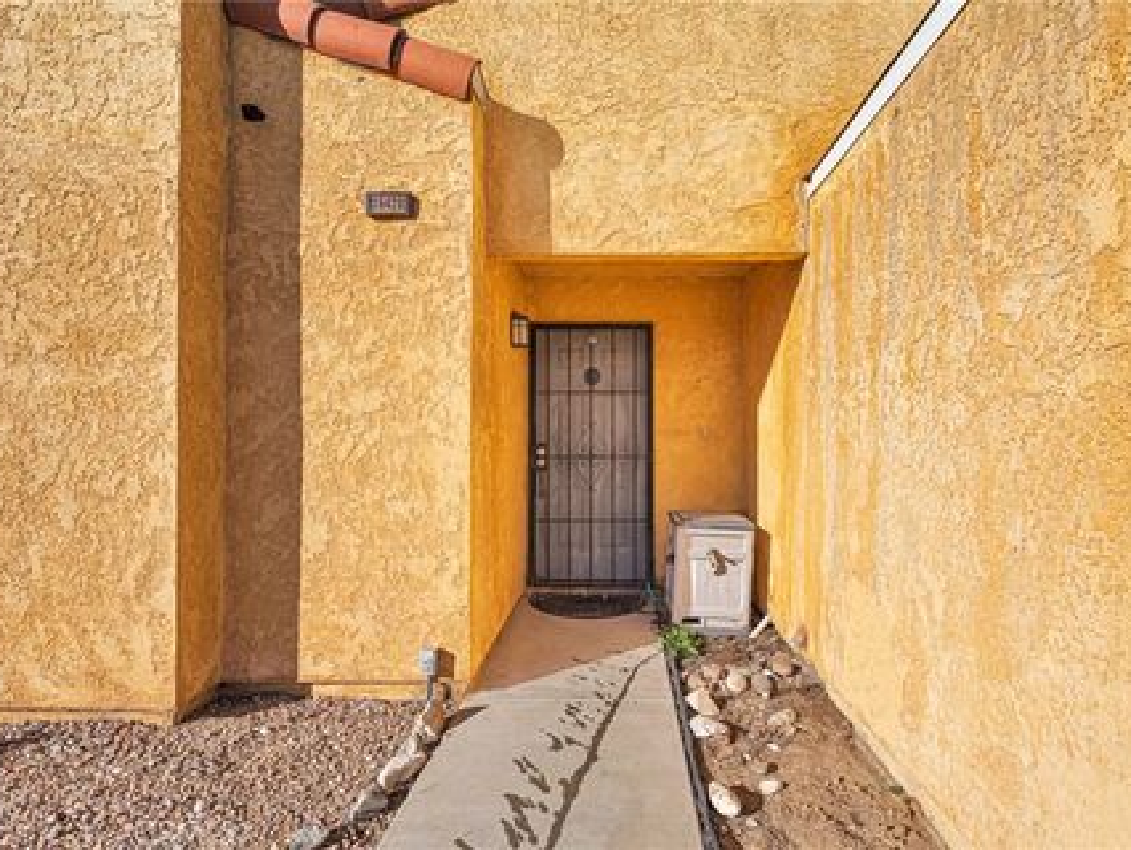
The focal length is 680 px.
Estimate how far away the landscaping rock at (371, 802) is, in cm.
367.6
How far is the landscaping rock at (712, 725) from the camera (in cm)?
454.3
